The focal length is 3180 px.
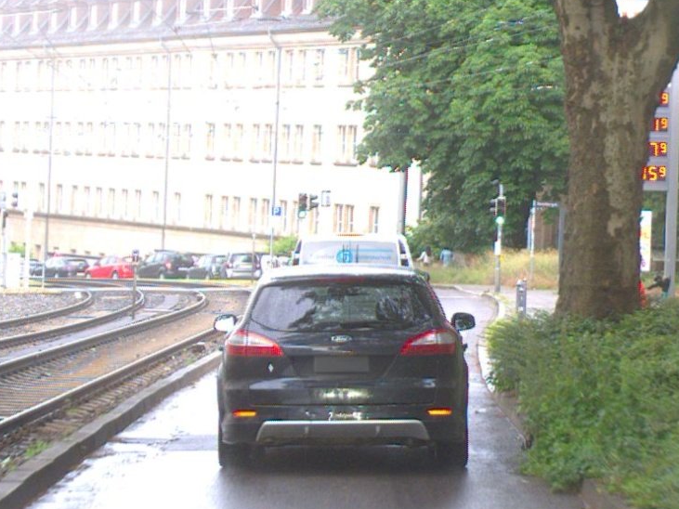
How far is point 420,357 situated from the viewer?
21.9 meters

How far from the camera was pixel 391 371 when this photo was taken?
21.8 metres

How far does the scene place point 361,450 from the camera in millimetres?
22470

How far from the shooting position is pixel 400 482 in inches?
868

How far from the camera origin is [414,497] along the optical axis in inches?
813

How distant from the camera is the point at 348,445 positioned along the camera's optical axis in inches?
883

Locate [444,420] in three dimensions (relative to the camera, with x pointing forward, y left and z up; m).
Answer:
(21.77, -0.72, -1.13)

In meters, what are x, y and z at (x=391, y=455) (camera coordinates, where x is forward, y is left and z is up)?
(22.49, -0.37, -1.42)

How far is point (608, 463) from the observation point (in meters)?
20.6

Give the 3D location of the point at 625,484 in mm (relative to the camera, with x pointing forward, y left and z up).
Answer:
(19813, -1786, -1424)

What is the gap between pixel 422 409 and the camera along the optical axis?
2179cm

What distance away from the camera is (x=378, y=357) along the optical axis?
860 inches
